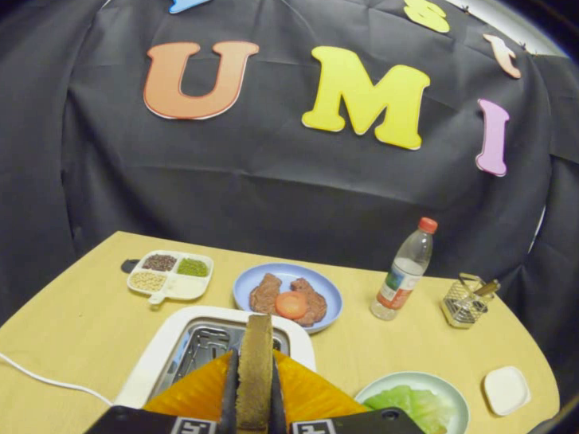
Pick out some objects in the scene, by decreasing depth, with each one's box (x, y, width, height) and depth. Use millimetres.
blue plate: [233, 263, 109, 71]; 549 mm
yellow foam letter: [302, 46, 128, 104]; 541 mm
white divided tray: [127, 250, 86, 55]; 455 mm
brown meat steak: [249, 273, 33, 42]; 452 mm
red tomato slice: [275, 291, 34, 28]; 432 mm
brown meat steak: [290, 278, 37, 48]; 431 mm
metal wire basket: [441, 273, 53, 55]; 419 mm
clear plastic bottle: [370, 217, 67, 103]; 393 mm

